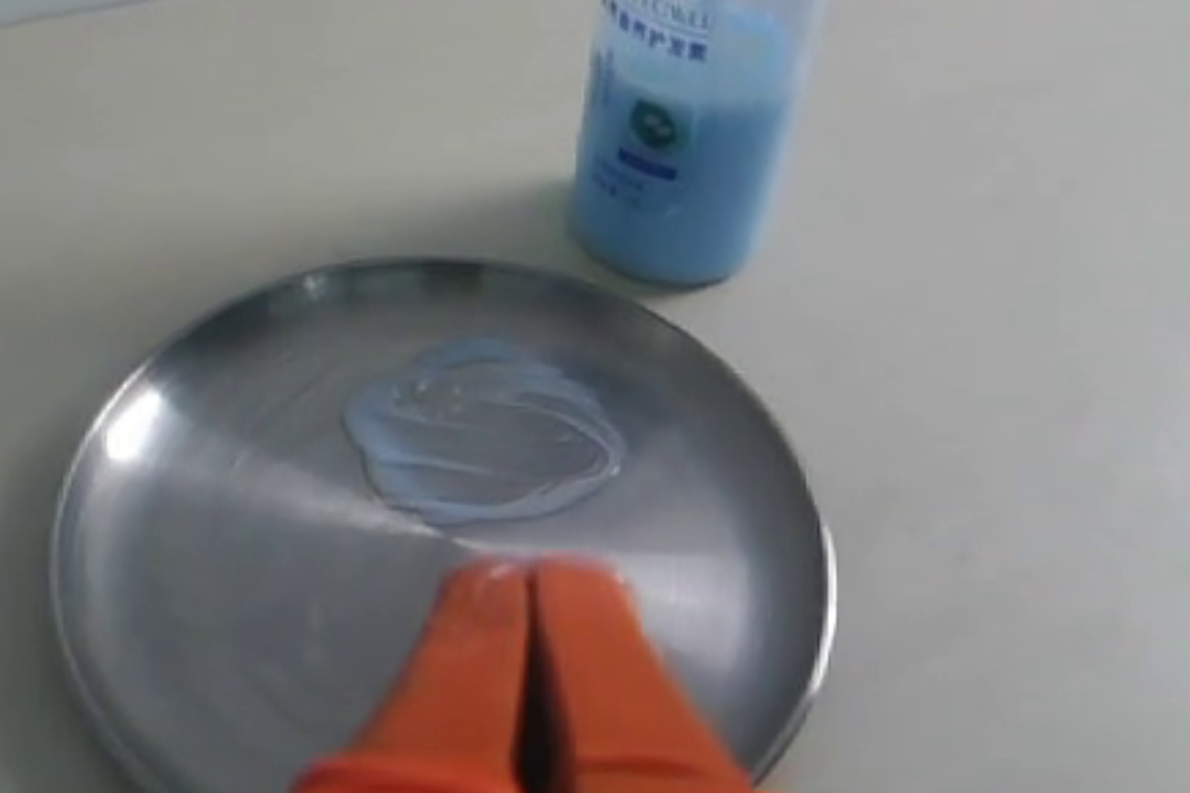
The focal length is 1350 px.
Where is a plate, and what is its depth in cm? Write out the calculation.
Location: (204, 566)
Endpoints: (51, 591), (806, 486)
Size in pixels = √((806 - 51)² + (591 - 486)²) = 762 px
Actual size ≈ 25.5 cm
Distance from the camera = focal length × actual size / size in pixels = 1350 × 25.5 / 762 = 45.2 cm
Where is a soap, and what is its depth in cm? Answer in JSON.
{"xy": [483, 429], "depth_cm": 50.2}
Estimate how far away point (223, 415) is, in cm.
49.1
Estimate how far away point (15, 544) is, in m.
0.447
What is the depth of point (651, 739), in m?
0.088
